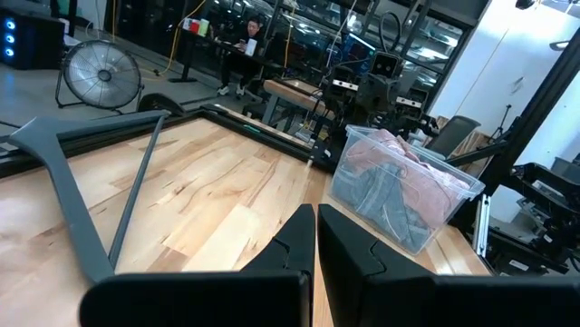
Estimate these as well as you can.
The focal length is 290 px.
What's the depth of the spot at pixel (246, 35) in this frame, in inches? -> 173.6
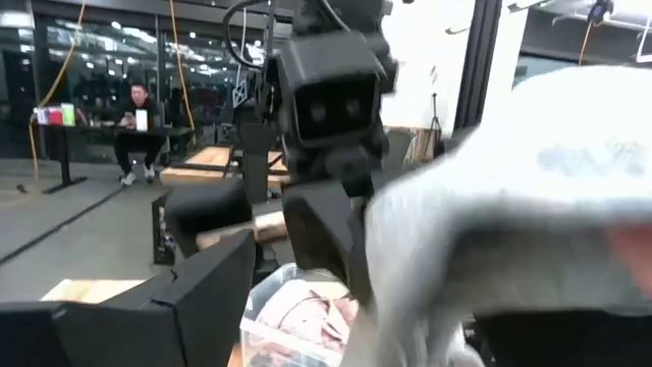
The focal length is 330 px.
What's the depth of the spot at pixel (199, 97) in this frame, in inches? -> 175.9
